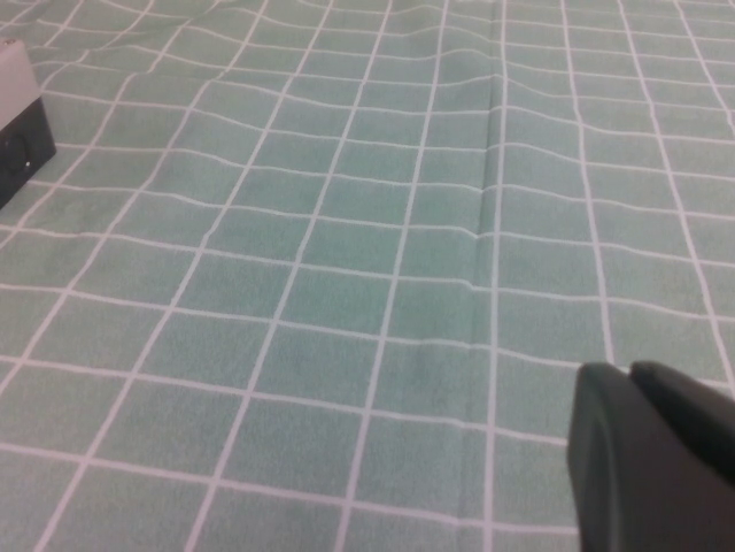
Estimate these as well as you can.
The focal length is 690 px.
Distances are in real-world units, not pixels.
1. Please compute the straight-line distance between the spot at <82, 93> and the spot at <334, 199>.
Looks like 19.5cm.
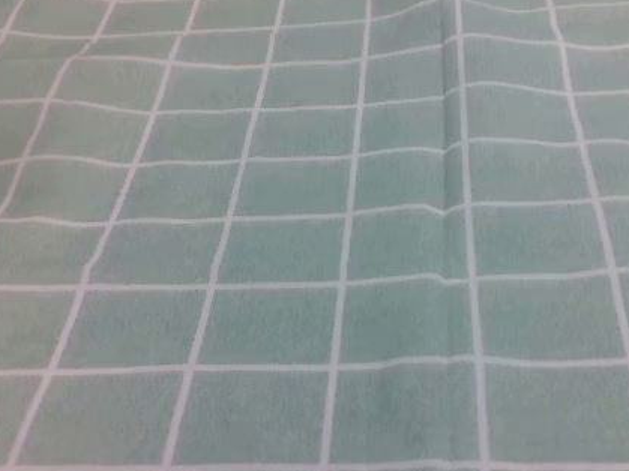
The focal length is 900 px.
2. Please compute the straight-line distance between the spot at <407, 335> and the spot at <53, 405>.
Looks like 11.9cm.
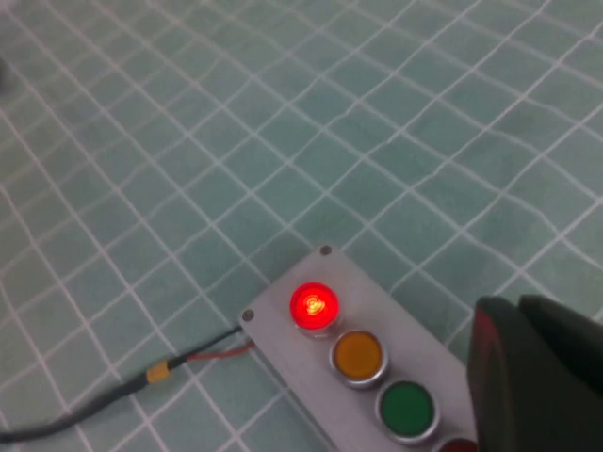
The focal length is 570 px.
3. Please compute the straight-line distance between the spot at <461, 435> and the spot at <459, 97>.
Looks like 28.2cm.
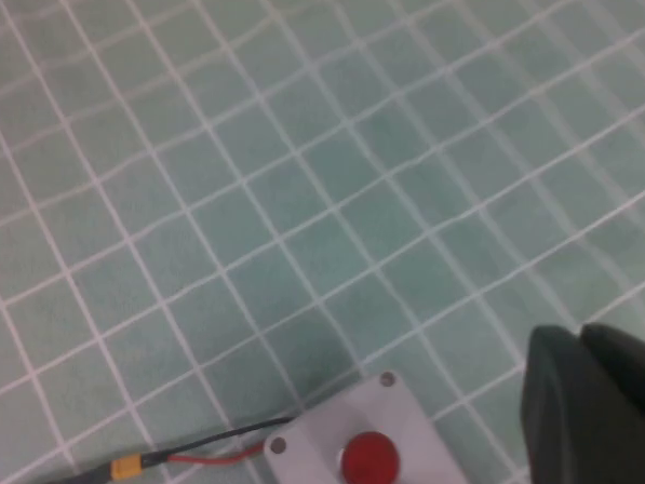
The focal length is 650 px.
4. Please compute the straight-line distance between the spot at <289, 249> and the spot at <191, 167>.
Looks like 8.2cm.
